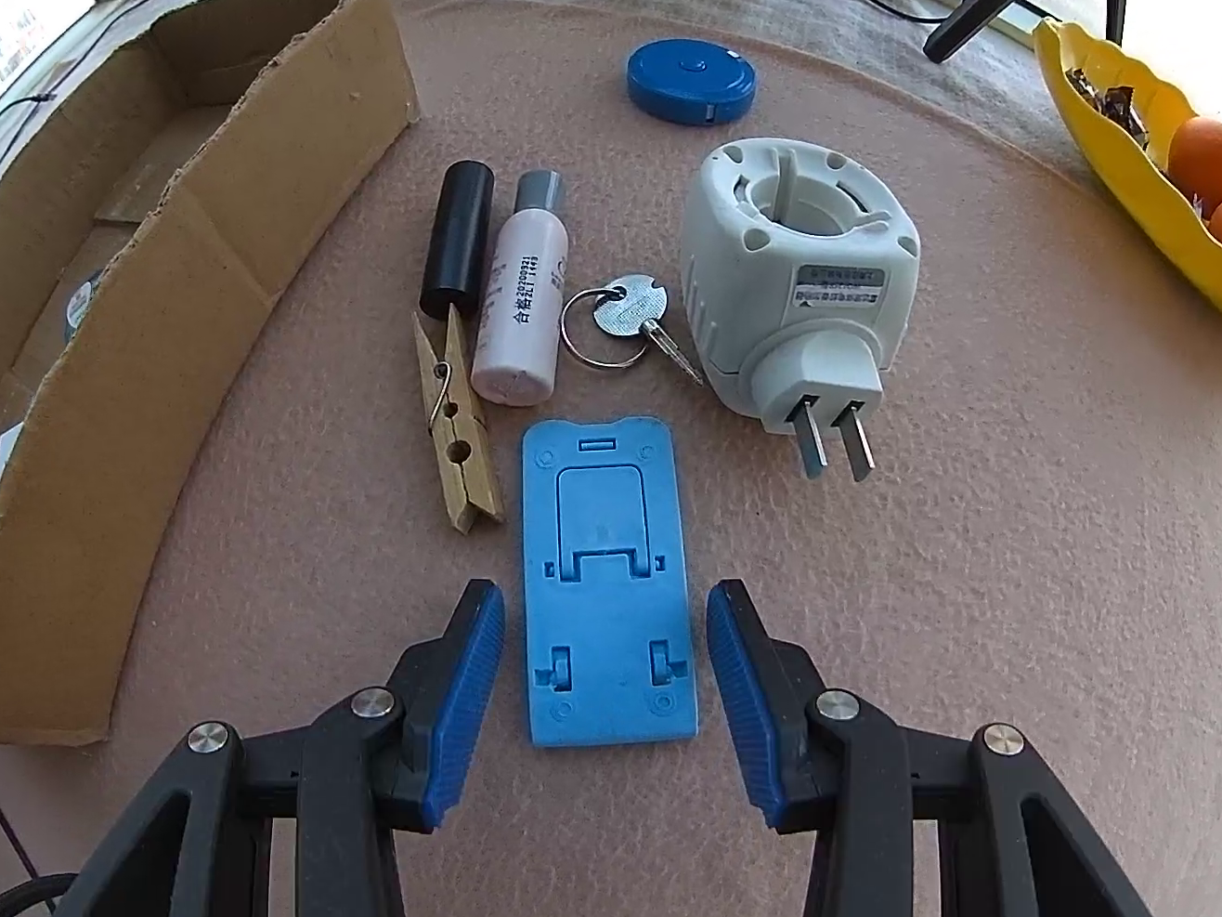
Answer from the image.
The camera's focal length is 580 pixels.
Question: Which way would a fan aimed from the blue round tape measure at column 675, row 80 at the black tube at column 459, row 235 push the air, left or right as seen by the camera?
a: left
b: right
Answer: a: left

Question: If a person described the white plug adapter at column 799, row 268 as being to the left of the black tube at column 459, row 235 here, did they make an error?
a: no
b: yes
Answer: b: yes

Question: Going to the wooden clothespin at column 453, row 419 after the blue round tape measure at column 675, row 80, would the gripper head left or right?
a: right
b: left
Answer: b: left

Question: Is the list [the white plug adapter at column 799, row 268, the wooden clothespin at column 453, row 419] already sorted by image x from smallest to largest, with x growing rightward?
a: yes
b: no
Answer: b: no

